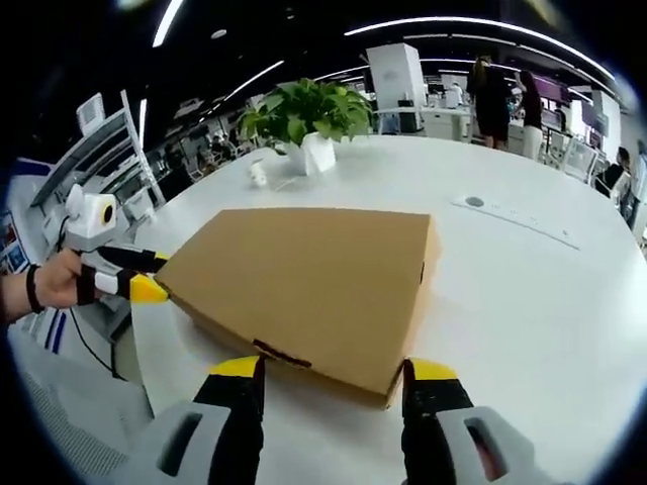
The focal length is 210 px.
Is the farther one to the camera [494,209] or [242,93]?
[242,93]

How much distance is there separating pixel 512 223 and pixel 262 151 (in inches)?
62.10

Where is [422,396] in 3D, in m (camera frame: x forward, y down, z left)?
(0.066, 0.054, -0.035)

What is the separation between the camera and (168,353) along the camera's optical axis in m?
0.23

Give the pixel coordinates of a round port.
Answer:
(475, 202)

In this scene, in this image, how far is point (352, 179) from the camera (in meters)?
0.52

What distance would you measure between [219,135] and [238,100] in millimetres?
1193

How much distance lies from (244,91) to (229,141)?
1856 mm

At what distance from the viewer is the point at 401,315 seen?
0.345ft

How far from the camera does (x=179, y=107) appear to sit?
3.46 metres

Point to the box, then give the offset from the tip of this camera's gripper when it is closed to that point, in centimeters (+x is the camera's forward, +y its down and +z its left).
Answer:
(303, 278), offset (1.3, -4.3, 3.0)

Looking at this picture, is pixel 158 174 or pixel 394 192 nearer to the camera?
pixel 394 192

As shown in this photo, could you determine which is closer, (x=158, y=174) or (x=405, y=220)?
(x=405, y=220)

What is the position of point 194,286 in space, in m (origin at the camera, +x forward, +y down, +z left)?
(0.161, 0.023, 0.122)

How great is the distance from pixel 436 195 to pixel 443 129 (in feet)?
9.22

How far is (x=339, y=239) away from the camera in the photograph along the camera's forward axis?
0.16m

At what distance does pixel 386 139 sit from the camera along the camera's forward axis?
0.84 meters

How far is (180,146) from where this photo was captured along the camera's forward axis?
161.43 inches

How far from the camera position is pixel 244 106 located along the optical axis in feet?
15.11
